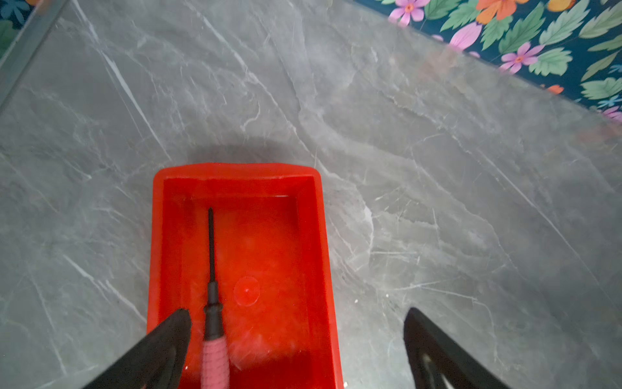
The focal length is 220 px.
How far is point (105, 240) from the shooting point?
0.195 meters

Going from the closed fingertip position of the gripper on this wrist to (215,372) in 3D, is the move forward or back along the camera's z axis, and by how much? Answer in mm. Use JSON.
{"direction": "forward", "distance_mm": 76}

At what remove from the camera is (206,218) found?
0.710ft

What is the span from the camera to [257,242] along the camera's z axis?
0.223 meters

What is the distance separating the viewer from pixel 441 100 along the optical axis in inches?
13.82

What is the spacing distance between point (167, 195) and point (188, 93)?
136 millimetres

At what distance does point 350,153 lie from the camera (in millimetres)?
282

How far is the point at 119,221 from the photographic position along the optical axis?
0.661 feet

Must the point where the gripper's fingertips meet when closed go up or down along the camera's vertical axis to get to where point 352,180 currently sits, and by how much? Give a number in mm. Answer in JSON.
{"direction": "up", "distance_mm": 68}

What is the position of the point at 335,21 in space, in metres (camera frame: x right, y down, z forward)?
(0.052, -0.250, 0.335)

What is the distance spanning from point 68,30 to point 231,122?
0.631ft

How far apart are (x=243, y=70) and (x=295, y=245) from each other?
0.212 meters

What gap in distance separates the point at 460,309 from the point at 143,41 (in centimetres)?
48.1

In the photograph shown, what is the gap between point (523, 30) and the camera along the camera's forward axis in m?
0.381

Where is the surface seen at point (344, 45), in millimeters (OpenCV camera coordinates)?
(63, -210, 327)

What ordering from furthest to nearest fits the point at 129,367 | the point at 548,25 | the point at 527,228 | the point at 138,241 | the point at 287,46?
the point at 548,25 > the point at 527,228 > the point at 287,46 > the point at 138,241 > the point at 129,367

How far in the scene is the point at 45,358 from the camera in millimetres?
167

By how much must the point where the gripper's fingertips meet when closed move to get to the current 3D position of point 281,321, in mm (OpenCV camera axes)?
(-20, 64, 115)

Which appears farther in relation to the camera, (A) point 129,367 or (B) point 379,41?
(B) point 379,41

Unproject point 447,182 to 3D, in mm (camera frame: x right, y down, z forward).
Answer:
(208, -16, 310)

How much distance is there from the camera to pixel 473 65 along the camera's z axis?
39.5 centimetres

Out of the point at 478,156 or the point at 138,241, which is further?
the point at 478,156

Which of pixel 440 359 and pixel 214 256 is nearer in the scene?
pixel 440 359

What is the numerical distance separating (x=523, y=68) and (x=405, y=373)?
56.2 centimetres

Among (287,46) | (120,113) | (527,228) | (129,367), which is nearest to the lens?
(129,367)

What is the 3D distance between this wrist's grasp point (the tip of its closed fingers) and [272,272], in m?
0.130

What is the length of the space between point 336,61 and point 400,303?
31.1cm
